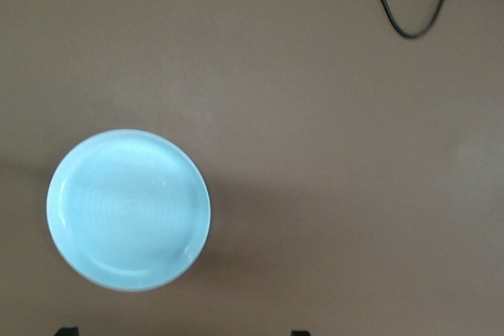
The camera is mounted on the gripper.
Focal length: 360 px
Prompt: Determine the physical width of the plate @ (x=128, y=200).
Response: 19 centimetres

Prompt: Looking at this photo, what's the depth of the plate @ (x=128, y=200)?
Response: 42 centimetres

